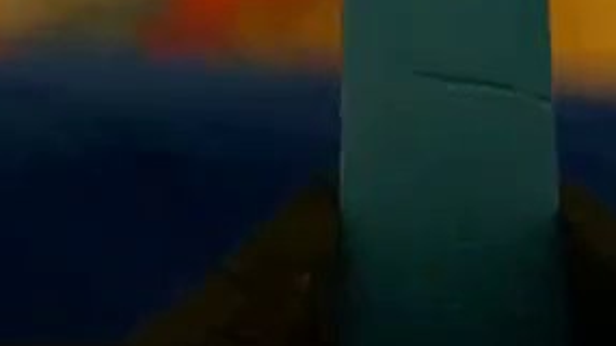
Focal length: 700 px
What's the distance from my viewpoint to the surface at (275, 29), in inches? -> 15.0 inches.
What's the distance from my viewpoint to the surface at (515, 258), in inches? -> 3.5 inches.
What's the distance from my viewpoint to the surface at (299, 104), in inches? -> 7.2 inches.
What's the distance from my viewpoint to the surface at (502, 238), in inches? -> 3.6 inches.
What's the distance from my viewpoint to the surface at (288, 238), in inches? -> 3.4 inches.
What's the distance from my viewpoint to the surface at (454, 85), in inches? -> 3.7 inches.
